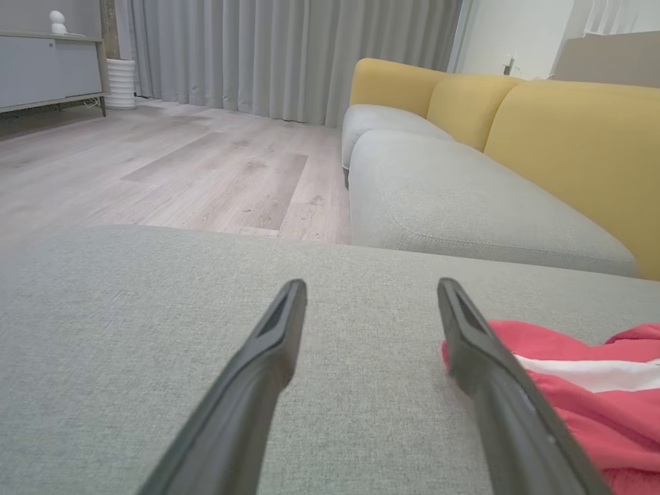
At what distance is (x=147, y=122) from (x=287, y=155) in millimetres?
1122

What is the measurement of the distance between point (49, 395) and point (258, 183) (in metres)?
1.560

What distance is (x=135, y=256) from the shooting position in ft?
1.174

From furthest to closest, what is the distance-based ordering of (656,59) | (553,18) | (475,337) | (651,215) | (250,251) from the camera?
(553,18) → (656,59) → (651,215) → (250,251) → (475,337)

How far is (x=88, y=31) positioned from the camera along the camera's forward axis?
2607 millimetres

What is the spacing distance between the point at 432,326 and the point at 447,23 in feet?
12.208

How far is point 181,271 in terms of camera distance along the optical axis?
0.337 metres

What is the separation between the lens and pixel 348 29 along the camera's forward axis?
3.173 metres

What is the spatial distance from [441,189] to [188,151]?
172.0cm

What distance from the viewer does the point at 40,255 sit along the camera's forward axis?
0.354 meters

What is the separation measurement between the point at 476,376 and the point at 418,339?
0.655ft

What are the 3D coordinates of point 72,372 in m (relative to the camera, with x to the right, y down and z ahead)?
(-0.162, 0.079, 0.222)

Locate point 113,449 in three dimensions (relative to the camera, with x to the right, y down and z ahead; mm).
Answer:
(-114, 106, 180)

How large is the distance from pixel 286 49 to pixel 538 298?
354.1 cm

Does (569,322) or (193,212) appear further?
(193,212)

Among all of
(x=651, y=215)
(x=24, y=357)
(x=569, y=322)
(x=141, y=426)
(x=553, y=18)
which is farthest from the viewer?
(x=553, y=18)

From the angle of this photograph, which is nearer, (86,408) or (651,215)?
(86,408)

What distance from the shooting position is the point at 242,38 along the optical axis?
324.2cm

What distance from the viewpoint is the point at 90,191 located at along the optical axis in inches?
54.78

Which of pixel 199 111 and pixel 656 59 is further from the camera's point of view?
pixel 199 111

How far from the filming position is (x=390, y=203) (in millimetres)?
708

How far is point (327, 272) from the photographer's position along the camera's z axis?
35.5 centimetres

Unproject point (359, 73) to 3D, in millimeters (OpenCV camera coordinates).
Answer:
(235, -1343, 2619)
